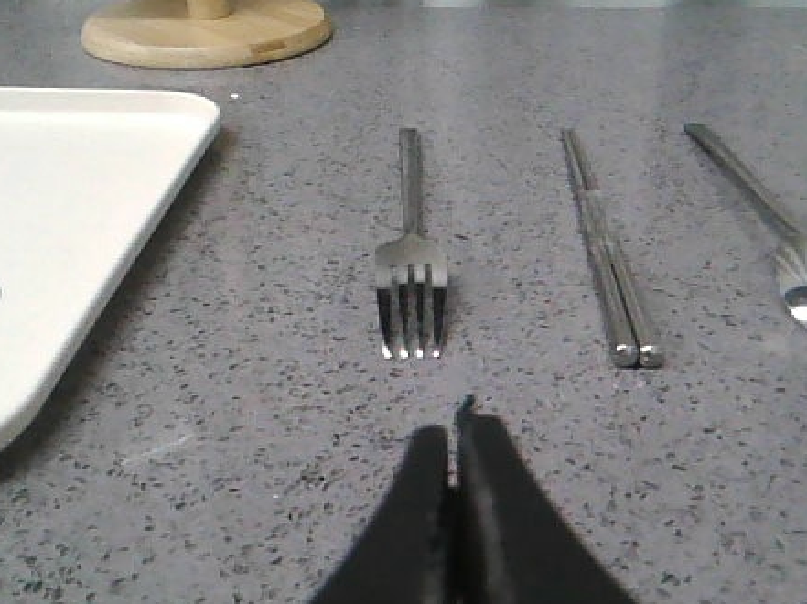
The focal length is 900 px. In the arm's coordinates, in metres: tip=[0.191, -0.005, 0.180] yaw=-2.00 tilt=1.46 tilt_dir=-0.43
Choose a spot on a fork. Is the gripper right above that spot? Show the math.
Fork: pixel (408, 262)
Going straight down, the gripper lands: below the picture
Gap right in the picture: about -0.016 m
Gap up in the picture: about 0.167 m
Picture right, in the arm's axes = (cos(yaw), sin(yaw)) = (cos(-2.00), sin(-2.00)) = (-0.416, -0.909)
Picture up, in the arm's axes = (-sin(yaw), cos(yaw)) = (0.909, -0.416)
Move = gap right * picture right + gap up * picture up = -0.016 * (-0.416, -0.909) + 0.167 * (0.909, -0.416) = (0.158, -0.055) m
New position = tip + move = (0.191, -0.005) + (0.158, -0.055) = (0.349, -0.060) m
Distance to move = sqrt(0.158^2 + (-0.055)^2) = 0.167 m
Lined up (within 0.02 m)? 0.167 >= 0.02, so no
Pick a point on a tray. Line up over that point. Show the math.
Tray: pixel (15, 200)
Going straight down, the gripper lands: below the picture
Gap right in the picture: about -0.174 m
Gap up in the picture: about 0.235 m
Picture right, in the arm's axes = (cos(yaw), sin(yaw)) = (cos(-2.00), sin(-2.00)) = (-0.416, -0.909)
Picture up, in the arm's axes = (-sin(yaw), cos(yaw)) = (0.909, -0.416)
Move = gap right * picture right + gap up * picture up = -0.174 * (-0.416, -0.909) + 0.235 * (0.909, -0.416) = (0.286, 0.060) m
New position = tip + move = (0.191, -0.005) + (0.286, 0.060) = (0.477, 0.055) m
Distance to move = sqrt(0.286^2 + 0.060^2) = 0.292 m
Lined up before moving (within 0.02 m)? 0.292 >= 0.02, so no
